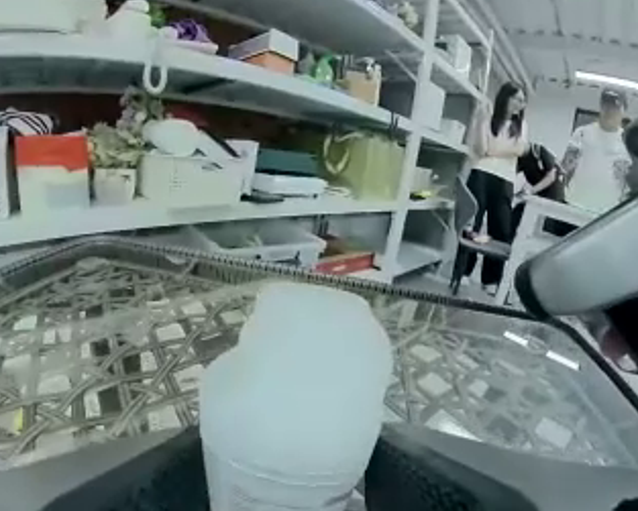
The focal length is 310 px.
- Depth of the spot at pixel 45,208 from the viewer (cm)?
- ~55.5cm
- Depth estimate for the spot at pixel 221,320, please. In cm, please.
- ~25.1cm
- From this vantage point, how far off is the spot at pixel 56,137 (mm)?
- ~527mm
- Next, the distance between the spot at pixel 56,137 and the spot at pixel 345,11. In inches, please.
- ~45.7in
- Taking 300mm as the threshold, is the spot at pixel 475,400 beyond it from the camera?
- nope
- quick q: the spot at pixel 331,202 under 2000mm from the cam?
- yep
